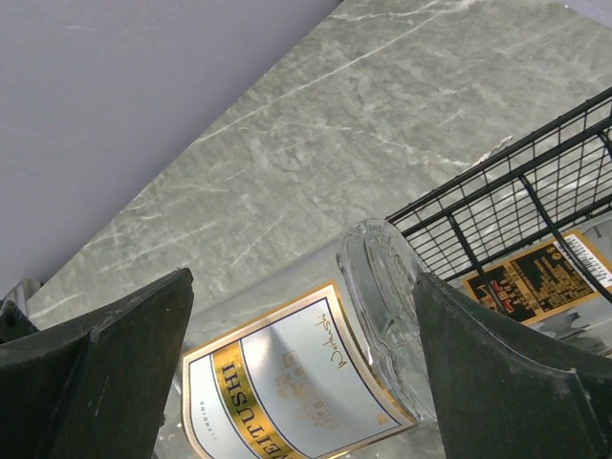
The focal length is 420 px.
[request] How far is pixel [533, 135] from where the picture was taken, in centimetres?
[reply] 18.4 centimeters
[request] Report the depth value at pixel [130, 359]. Measure in centimetres.
[reply] 10.2 centimeters
[request] What's the z-distance of pixel [103, 131] from the camera, in centimetres?
[reply] 50.0 centimeters
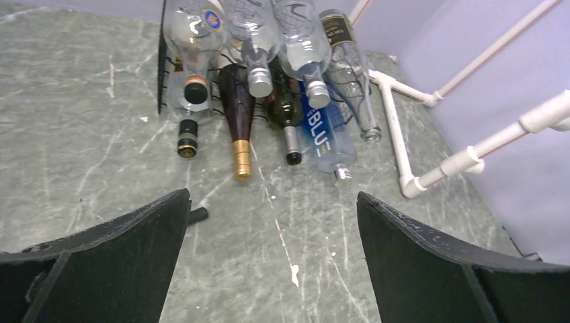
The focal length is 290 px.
[request] How far is pixel [434, 241] from where the picture was taken, in centimetres?
[reply] 8.4 centimeters
[request] Report the depth value at pixel [518, 244]. Measure in centimetres.
[reply] 74.4 centimeters
[request] What's the z-distance of pixel [56, 159] from the camera, in centimetres?
[reply] 40.9 centimeters
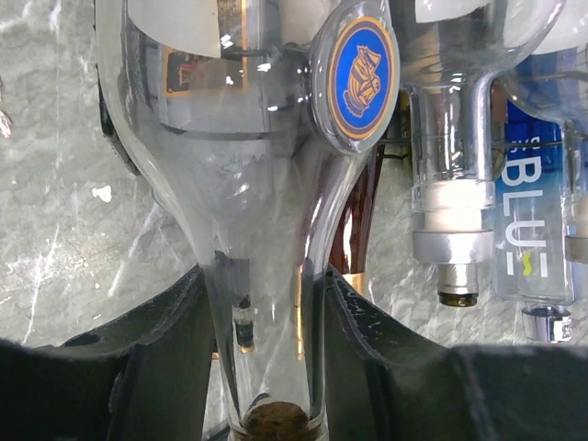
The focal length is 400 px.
[request] How far is pixel [26, 55] from where the picture was taken, in centimetres?
[reply] 24.6 centimeters
[request] Report the depth value at pixel [330, 115]. Measure in centimetres.
[reply] 11.8 centimeters
[request] What's the z-distance of pixel [156, 243] from the camera, in centimetres?
[reply] 27.4 centimeters
